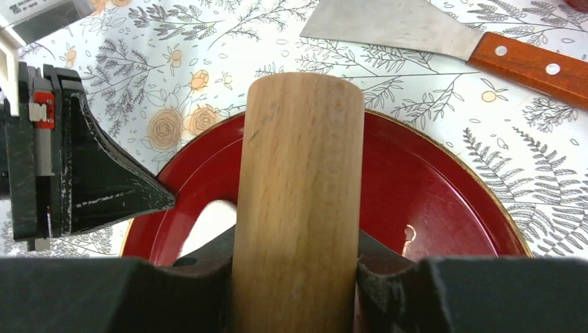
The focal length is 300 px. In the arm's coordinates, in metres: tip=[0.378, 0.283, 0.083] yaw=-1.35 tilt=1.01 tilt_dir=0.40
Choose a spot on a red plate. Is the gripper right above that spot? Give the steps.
Red plate: pixel (427, 200)
Where the gripper would land: (326, 205)
Error right in the picture ~ 0.071 m
Error up in the picture ~ 0.002 m
Picture right, in the arm's axes = (cos(yaw), sin(yaw)) = (cos(-1.35), sin(-1.35)) = (0.219, -0.976)
Picture up, in the arm's axes = (-sin(yaw), cos(yaw)) = (0.976, 0.219)
Move = error right * picture right + error up * picture up = 0.071 * (0.219, -0.976) + 0.002 * (0.976, 0.219) = (0.018, -0.069) m
Goal = tip + move = (0.378, 0.283) + (0.018, -0.069) = (0.396, 0.214) m
Length of the move = sqrt(0.018**2 + (-0.069)**2) = 0.071 m
Lined up (within 0.02 m)? 0.071 >= 0.02, so no
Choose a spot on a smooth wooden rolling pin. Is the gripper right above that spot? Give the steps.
Smooth wooden rolling pin: pixel (297, 229)
Where the gripper would land: (326, 205)
Error right in the picture ~ 0.021 m (measured in the arm's xy plane; from this camera angle, the point appears left of the landing spot)
Error up in the picture ~ -0.006 m
Picture right, in the arm's axes = (cos(yaw), sin(yaw)) = (cos(-1.35), sin(-1.35)) = (0.219, -0.976)
Picture up, in the arm's axes = (-sin(yaw), cos(yaw)) = (0.976, 0.219)
Move = error right * picture right + error up * picture up = 0.021 * (0.219, -0.976) + (-0.006) * (0.976, 0.219) = (-0.001, -0.022) m
Goal = tip + move = (0.378, 0.283) + (-0.001, -0.022) = (0.377, 0.261) m
Length of the move = sqrt((-0.001)**2 + (-0.022)**2) = 0.022 m
Lined up (within 0.02 m)? 0.022 >= 0.02, so no
